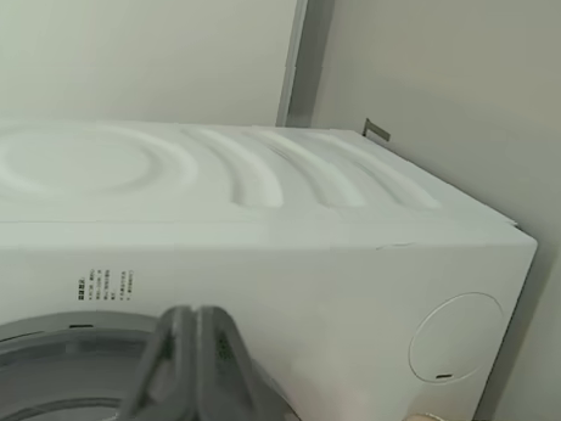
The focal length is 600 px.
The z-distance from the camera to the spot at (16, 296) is 0.38 meters.
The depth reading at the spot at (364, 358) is 0.49 meters.
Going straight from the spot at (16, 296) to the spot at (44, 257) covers 0.03 meters.
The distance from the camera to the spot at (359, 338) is 0.48 meters.
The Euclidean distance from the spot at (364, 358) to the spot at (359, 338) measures 0.02 meters.
